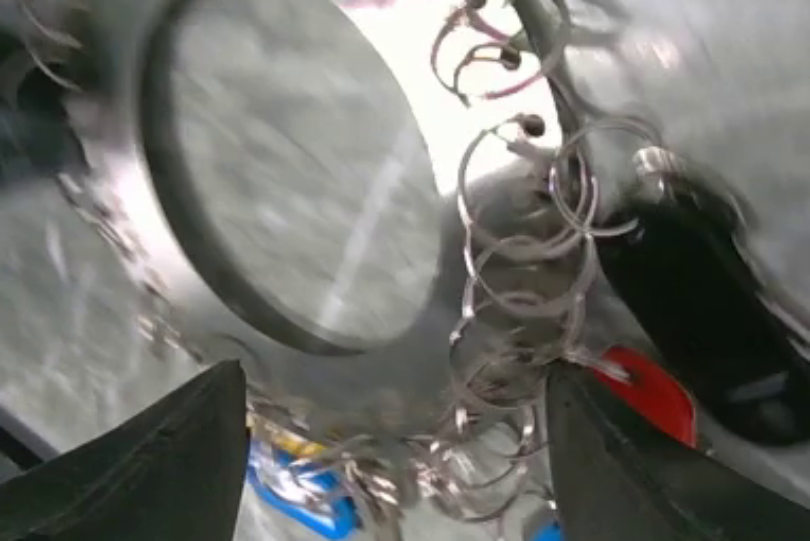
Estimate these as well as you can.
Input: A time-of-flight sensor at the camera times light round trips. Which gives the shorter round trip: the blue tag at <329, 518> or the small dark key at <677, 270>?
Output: The small dark key.
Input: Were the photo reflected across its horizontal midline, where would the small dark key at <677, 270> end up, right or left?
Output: Right.
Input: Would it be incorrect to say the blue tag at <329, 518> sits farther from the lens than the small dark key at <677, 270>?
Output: No.
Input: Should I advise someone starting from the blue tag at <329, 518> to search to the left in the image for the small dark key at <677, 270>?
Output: No.
